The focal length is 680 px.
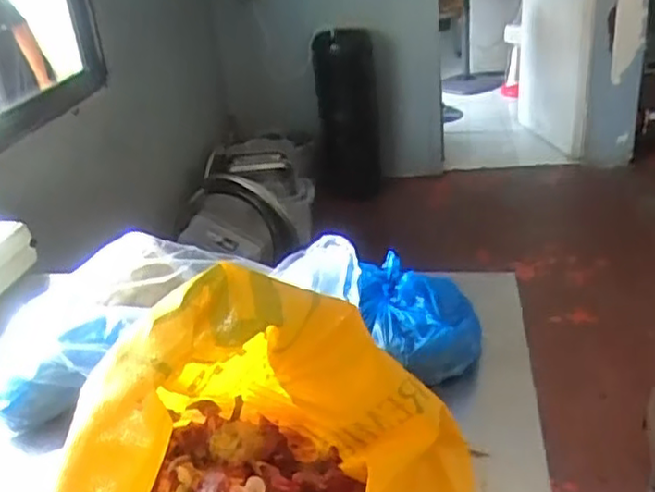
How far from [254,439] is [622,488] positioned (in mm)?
1495

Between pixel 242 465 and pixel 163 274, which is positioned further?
pixel 163 274

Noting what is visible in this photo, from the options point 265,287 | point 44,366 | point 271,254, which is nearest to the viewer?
point 265,287

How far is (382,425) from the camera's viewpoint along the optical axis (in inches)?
20.35

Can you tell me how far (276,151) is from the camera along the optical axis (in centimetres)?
255.8

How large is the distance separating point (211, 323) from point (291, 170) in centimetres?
249.8

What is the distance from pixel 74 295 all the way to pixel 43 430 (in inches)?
7.73

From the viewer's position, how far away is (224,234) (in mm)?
2451

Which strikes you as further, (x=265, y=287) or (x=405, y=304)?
(x=405, y=304)

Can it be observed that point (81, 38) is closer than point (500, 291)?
No

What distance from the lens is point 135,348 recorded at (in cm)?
43.2

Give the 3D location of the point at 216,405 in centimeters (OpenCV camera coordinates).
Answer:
(-10.2, 14.7, 63.2)

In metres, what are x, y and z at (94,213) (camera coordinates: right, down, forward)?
(-0.631, -0.089, 1.859)

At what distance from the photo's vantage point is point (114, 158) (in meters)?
1.910

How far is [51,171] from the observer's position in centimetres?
178.0

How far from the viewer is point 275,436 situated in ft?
1.931

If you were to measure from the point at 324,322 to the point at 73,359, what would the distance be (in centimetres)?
43.0

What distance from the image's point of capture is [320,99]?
9.550ft

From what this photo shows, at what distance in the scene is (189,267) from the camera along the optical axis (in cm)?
99.2

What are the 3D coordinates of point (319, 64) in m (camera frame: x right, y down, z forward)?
(-0.033, -0.759, 2.862)

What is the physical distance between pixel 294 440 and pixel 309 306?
0.554 feet

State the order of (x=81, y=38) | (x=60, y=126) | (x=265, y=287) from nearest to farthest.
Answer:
(x=265, y=287) → (x=60, y=126) → (x=81, y=38)

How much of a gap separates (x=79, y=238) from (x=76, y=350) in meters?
1.140
